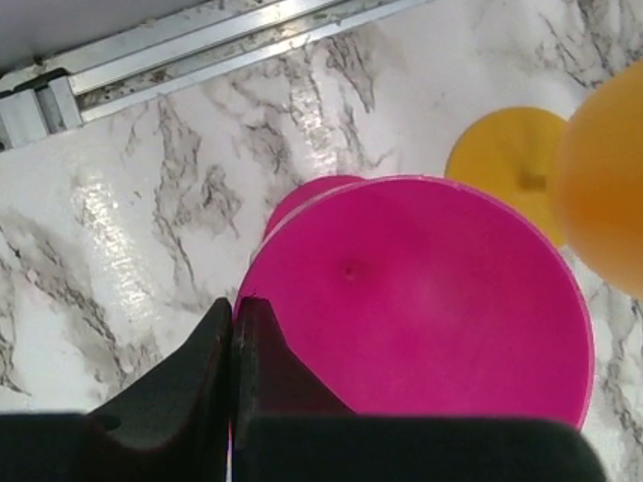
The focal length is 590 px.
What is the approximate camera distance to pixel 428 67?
0.290 m

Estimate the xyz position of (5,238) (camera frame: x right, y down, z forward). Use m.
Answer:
(-0.155, -0.001, 0.275)

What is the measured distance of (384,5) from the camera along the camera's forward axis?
11.87 inches

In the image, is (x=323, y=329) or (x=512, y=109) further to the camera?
(x=512, y=109)

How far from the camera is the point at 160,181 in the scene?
281mm

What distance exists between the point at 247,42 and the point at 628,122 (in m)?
0.198

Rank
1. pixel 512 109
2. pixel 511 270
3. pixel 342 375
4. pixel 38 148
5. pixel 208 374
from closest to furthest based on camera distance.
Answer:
pixel 208 374, pixel 511 270, pixel 342 375, pixel 38 148, pixel 512 109

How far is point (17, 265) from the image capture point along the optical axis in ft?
0.909

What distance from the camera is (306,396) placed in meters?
0.084

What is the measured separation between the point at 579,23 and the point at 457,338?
20.5 cm

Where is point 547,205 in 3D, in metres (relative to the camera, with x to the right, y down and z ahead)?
(0.110, -0.017, 0.300)

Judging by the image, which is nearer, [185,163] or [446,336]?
[446,336]

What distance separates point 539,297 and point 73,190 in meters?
0.220

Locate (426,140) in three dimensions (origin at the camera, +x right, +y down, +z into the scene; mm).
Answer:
(51, -49, 293)

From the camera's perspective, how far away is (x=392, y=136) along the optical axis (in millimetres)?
291

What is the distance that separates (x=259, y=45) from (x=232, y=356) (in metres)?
0.226

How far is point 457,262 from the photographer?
16.1cm

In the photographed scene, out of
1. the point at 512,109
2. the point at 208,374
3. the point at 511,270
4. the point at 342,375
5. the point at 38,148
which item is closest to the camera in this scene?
the point at 208,374

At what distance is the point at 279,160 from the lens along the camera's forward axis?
0.286 meters

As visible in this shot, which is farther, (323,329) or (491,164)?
(491,164)

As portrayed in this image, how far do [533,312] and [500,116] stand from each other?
16.9 centimetres

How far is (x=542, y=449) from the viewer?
33 mm

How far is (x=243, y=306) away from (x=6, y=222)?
198mm
